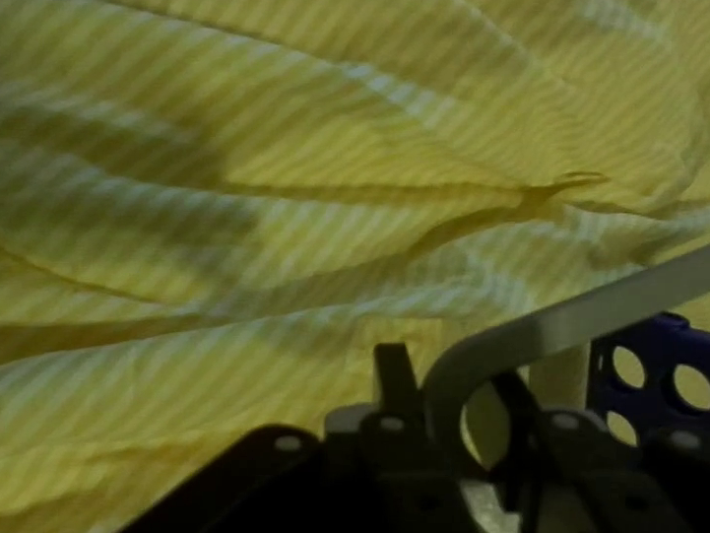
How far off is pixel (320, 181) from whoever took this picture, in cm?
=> 26.7 cm from the camera.
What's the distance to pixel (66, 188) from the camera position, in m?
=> Approximately 0.226 m.
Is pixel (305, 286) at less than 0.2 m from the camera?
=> no
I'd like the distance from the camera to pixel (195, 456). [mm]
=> It's 240 mm away.
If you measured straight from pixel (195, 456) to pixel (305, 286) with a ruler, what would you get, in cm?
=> About 7.0 cm, straight-line.
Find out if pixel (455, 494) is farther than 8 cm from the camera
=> yes
